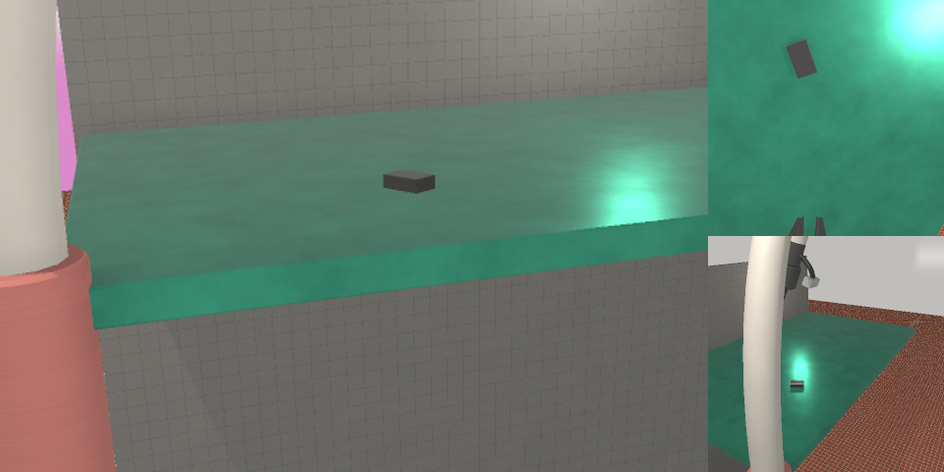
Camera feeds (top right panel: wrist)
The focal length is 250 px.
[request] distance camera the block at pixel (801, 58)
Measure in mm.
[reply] 305
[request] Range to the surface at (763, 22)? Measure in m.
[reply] 0.298
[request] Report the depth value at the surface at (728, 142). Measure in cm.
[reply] 36.0
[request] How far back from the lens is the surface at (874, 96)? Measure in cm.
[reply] 34.6
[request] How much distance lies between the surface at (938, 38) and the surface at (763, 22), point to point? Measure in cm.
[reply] 22.2
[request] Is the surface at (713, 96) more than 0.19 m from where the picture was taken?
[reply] yes
